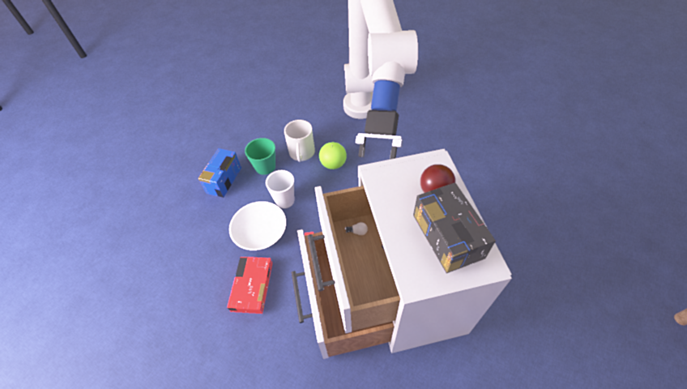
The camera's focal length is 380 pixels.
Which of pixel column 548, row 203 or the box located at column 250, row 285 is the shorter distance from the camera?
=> the box located at column 250, row 285
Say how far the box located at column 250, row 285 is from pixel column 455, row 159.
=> 729 mm
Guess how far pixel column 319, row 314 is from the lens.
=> 823 mm
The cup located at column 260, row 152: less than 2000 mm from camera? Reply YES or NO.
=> YES
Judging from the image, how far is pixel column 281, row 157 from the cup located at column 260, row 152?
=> 70 mm
